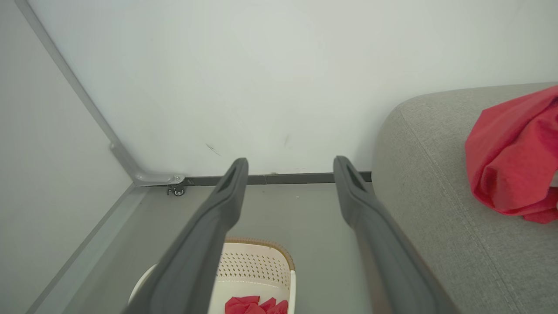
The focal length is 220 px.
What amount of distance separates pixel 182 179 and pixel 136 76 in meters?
0.366

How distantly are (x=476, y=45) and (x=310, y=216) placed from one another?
1.823 ft

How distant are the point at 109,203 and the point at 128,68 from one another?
44.1cm

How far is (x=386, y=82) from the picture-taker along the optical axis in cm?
49.3

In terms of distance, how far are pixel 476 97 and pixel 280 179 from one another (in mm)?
547

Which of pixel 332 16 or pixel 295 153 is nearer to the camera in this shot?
pixel 332 16

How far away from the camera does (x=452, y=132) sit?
1.007 feet

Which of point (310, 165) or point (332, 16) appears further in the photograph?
point (310, 165)

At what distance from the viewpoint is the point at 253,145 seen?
67.9 cm

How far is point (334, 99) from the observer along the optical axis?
54.2 centimetres

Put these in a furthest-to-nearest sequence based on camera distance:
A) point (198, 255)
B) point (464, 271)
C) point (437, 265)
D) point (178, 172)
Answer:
point (178, 172)
point (437, 265)
point (464, 271)
point (198, 255)

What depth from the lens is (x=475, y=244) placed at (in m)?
0.208

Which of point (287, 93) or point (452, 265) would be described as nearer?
point (452, 265)

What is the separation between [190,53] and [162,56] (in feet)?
0.259

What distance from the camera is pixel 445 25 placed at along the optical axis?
403 millimetres

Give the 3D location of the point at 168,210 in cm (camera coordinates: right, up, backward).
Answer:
(-38.7, -20.4, -77.0)

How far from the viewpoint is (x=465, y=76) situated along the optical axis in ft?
1.487

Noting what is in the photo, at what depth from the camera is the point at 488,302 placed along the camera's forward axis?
0.179 m

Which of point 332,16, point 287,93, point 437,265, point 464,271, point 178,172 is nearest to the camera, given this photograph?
point 464,271

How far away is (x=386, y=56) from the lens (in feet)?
1.504

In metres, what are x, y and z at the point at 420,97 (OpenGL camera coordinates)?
(0.285, 0.111, -0.425)

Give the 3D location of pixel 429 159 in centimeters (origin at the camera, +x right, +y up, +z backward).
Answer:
(21.7, -0.8, -30.3)

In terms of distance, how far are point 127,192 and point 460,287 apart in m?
0.913
